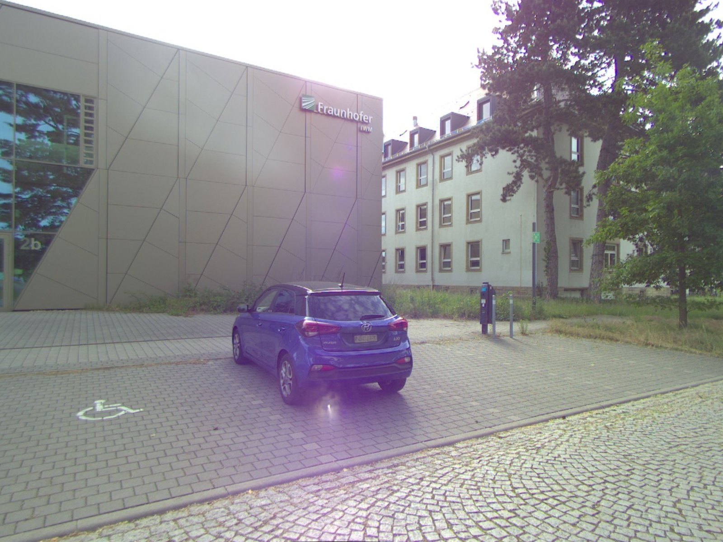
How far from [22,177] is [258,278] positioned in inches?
1106

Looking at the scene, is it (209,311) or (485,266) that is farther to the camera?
(485,266)

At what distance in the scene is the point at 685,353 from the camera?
9.72 m

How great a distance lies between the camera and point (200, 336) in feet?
32.7

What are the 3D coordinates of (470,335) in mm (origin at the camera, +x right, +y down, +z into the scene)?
(2771, 1582, 11451)

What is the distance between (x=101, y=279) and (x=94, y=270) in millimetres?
367

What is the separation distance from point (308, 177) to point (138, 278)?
830 centimetres

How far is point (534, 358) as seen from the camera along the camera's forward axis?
8834 mm

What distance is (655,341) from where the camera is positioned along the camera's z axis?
438 inches

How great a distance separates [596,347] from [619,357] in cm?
121

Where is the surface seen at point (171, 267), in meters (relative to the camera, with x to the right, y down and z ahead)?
(-7.39, -0.14, 17.03)

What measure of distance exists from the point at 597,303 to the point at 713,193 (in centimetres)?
779

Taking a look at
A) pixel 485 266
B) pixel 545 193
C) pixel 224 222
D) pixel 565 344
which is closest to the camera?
pixel 565 344

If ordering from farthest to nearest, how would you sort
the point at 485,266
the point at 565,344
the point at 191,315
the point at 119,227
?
the point at 485,266 → the point at 119,227 → the point at 191,315 → the point at 565,344

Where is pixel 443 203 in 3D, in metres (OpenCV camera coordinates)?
(6.75, -5.33, 37.20)

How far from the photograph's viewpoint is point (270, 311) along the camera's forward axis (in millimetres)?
6222

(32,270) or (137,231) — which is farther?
(137,231)

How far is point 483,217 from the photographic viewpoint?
3211 centimetres

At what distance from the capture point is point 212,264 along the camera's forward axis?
17850 millimetres

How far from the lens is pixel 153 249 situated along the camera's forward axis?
16.7 metres

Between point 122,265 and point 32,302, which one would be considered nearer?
point 32,302

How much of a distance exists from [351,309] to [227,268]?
13.7m

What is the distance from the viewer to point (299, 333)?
538 cm
